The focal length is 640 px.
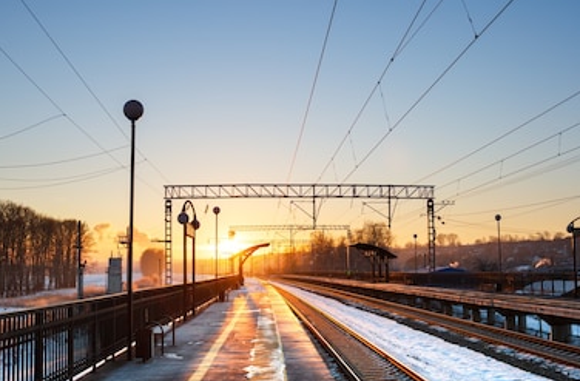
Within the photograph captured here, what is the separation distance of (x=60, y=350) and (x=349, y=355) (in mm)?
7512

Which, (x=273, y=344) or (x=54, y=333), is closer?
(x=54, y=333)

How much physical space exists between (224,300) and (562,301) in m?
22.3

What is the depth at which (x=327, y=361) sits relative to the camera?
1440 cm

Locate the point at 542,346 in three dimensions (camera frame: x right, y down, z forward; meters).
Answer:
(7.24, 4.48, 17.97)

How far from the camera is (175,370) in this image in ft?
40.2

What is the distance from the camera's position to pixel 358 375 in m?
12.3

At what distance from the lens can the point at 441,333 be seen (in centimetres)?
2143

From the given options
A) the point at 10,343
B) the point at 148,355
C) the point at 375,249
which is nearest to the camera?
the point at 10,343

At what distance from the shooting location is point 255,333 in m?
19.6

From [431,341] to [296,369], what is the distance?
767cm

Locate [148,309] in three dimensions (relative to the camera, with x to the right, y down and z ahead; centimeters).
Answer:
(-376, 318, 1707)

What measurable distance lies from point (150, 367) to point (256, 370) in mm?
2146

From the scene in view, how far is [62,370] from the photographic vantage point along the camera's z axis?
1031cm

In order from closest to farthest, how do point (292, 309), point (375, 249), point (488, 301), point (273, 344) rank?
point (273, 344)
point (488, 301)
point (292, 309)
point (375, 249)

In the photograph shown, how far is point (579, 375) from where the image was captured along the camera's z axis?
42.8ft

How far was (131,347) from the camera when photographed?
14.0 m

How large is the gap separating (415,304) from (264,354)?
86.2 feet

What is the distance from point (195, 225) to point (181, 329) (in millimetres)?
9126

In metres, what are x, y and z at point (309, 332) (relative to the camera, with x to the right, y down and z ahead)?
(0.64, 4.69, 20.90)

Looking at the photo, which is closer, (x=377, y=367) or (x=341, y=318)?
(x=377, y=367)

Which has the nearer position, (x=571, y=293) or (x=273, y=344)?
(x=273, y=344)

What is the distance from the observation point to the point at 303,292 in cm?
5800
